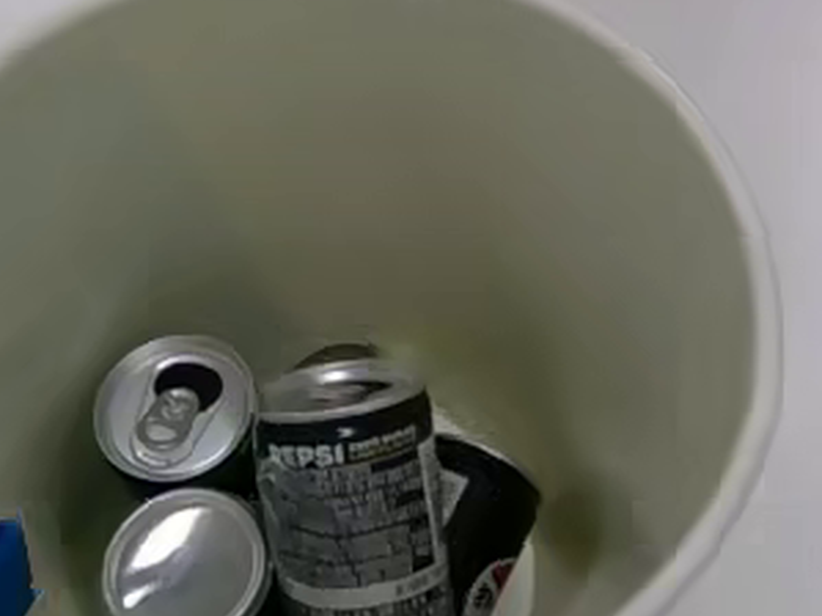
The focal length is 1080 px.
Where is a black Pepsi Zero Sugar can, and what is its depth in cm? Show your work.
Pixel: (347, 477)
Edge pixels: (272, 549), (441, 528)
Span in the image = √((441 − 272)² + (549 − 528)²) = 170 px
Physical span ≈ 4.6 cm
Depth = focal length × physical span / span in the image = 1080 × 4.6 / 170 = 29.2 cm
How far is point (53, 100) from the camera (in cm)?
28.7
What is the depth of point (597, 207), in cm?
31.4
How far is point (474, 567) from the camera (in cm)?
33.6
